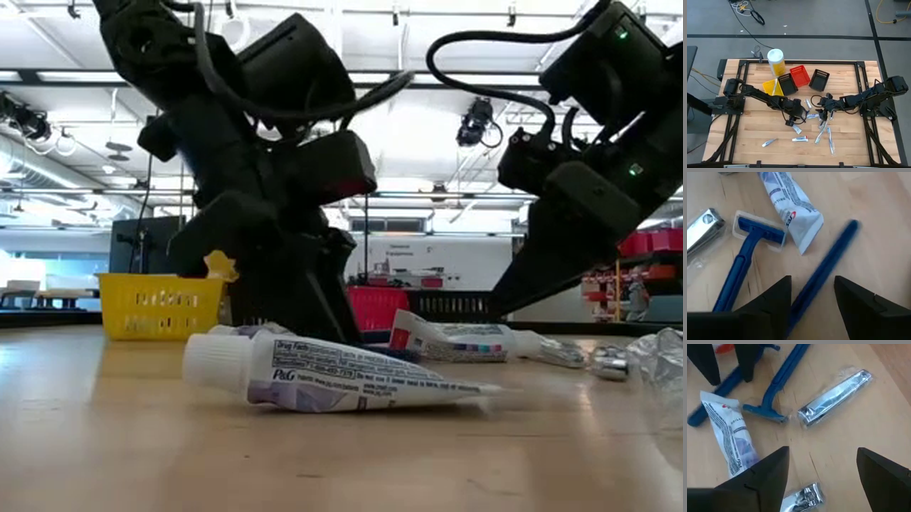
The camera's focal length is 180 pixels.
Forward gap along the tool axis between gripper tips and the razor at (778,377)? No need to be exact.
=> Estimated 0.07 metres.
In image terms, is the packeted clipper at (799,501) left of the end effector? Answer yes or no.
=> yes
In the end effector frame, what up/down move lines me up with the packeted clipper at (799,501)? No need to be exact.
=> Go 0.04 metres down.
